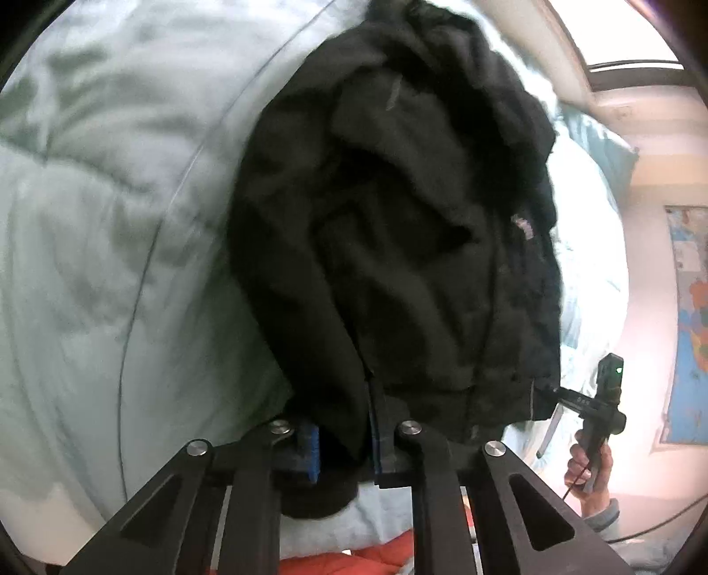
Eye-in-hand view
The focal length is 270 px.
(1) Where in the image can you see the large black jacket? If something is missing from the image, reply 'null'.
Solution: 398,229
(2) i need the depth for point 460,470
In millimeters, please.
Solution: By my estimate, point 460,470 is 63 mm from the camera.
